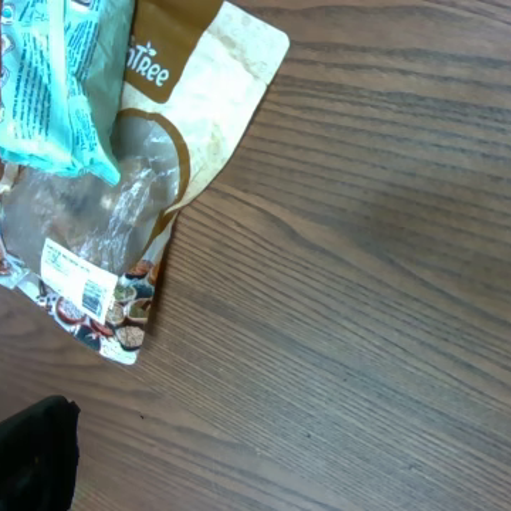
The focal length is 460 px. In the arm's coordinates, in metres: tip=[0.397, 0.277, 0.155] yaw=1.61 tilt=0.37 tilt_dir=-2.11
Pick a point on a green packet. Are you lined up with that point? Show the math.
Green packet: pixel (64, 36)
Where the gripper would land: (417, 255)
Gap right in the image ≈ -0.185 m
Gap up in the image ≈ 0.112 m
Image right, in the arm's axes = (cos(yaw), sin(yaw)) = (cos(1.61), sin(1.61)) = (-0.039, 0.999)
Image up, in the arm's axes = (-sin(yaw), cos(yaw)) = (-0.999, -0.039)
Move = gap right × image right + gap up × image up = -0.185 × (-0.039, 0.999) + 0.112 × (-0.999, -0.039) = (-0.105, -0.189) m
New position = tip + move = (0.397, 0.277) + (-0.105, -0.189) = (0.292, 0.088) m
Length of the move = √((-0.105)² + (-0.189)²) = 0.216 m
Lined up (within 0.02 m)? 0.216 ≥ 0.02, so no
